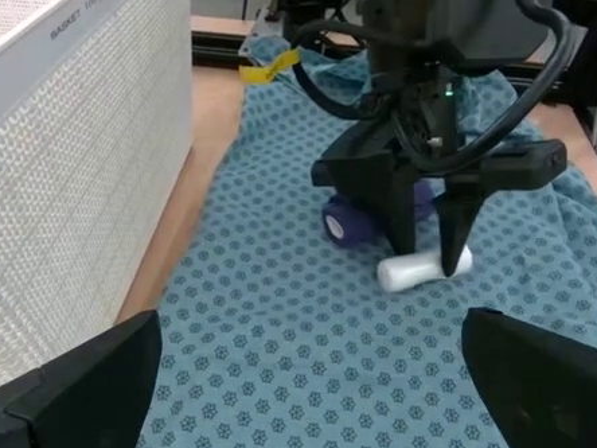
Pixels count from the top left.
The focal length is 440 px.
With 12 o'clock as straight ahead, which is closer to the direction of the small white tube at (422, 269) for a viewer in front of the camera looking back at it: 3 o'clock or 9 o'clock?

9 o'clock

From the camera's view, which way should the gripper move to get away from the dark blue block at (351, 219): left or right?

Left

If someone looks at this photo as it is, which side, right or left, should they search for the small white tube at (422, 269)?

Right

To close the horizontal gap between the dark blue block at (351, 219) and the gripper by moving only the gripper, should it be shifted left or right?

Right

